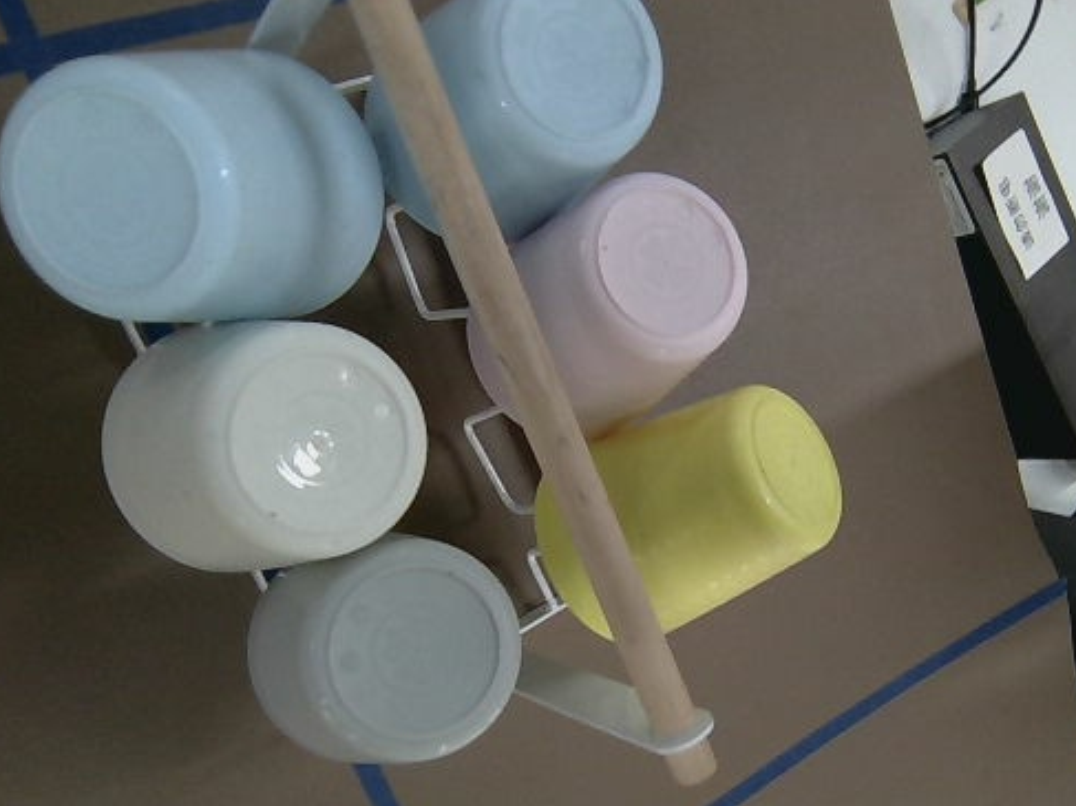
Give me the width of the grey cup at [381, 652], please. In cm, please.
7.4
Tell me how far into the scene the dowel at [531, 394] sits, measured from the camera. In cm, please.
25.8
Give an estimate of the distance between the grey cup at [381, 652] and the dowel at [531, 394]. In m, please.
0.075
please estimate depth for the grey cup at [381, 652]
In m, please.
0.257
